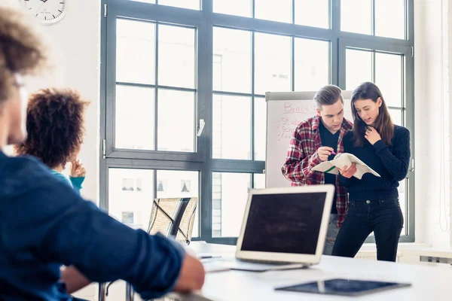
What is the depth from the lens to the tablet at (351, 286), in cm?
104.7
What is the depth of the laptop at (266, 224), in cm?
152.1
